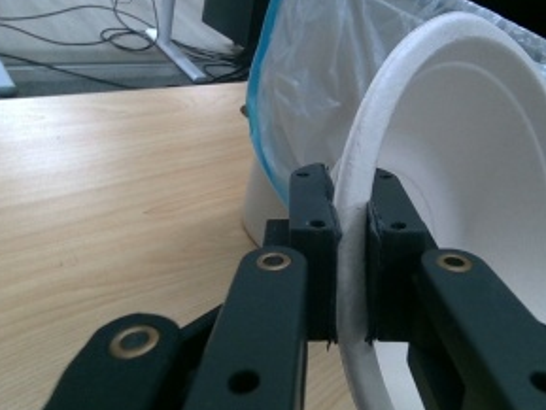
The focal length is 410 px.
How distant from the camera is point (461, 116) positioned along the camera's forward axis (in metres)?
0.176

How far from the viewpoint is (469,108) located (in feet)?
0.569

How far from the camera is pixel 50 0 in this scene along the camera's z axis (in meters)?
2.200

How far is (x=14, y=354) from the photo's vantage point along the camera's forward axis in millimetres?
275

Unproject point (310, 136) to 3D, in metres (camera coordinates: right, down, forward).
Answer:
(0.026, -0.046, 0.277)

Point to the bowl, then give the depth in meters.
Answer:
(480, 197), 0.191 meters

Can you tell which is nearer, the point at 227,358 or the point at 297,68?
the point at 227,358

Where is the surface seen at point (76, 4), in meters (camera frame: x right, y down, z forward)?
(-1.023, -1.051, 2.253)

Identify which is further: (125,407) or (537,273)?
(537,273)

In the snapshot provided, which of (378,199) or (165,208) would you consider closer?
(378,199)

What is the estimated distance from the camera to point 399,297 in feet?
0.276

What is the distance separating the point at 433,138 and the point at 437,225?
0.043 metres

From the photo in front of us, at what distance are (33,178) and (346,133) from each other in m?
0.292

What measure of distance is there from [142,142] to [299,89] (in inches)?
10.26

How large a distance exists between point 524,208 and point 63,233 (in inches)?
13.28

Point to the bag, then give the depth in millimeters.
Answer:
[320,65], 256 millimeters

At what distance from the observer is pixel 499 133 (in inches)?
7.07

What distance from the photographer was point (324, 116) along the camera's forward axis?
0.877ft

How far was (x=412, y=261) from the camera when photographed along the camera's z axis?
0.268 ft
